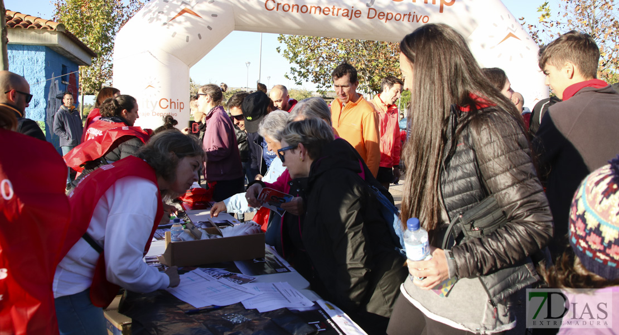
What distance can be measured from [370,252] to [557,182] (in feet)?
3.13

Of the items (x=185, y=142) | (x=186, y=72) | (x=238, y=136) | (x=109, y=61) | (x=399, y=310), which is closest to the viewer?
(x=399, y=310)

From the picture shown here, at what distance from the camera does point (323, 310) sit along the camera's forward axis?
1821 mm

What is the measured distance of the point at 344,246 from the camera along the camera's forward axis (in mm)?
1938

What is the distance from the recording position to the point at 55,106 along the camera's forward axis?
9.38 metres

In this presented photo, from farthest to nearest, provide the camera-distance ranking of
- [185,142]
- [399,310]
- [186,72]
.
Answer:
[186,72]
[185,142]
[399,310]

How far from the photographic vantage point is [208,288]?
78.7 inches

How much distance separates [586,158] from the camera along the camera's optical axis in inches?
72.5

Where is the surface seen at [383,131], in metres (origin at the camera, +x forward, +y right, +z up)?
(5.15, 0.94, 0.46)

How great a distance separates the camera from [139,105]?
20.5 feet

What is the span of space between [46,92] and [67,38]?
1.45 metres

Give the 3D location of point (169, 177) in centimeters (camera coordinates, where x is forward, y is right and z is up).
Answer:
(200, -69, -5)

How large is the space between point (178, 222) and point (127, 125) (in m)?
1.24

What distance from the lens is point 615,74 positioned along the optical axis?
11.5 m

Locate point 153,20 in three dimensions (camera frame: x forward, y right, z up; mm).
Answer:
(6039, -2325, 2192)

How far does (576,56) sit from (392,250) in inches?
52.4

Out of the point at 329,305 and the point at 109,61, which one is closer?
the point at 329,305

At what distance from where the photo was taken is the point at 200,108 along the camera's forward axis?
523 centimetres

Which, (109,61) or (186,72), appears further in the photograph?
(109,61)

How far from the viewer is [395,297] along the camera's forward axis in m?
2.05

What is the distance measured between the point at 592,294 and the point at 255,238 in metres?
1.72

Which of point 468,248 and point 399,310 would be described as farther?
point 399,310

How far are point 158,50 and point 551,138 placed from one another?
5672 millimetres
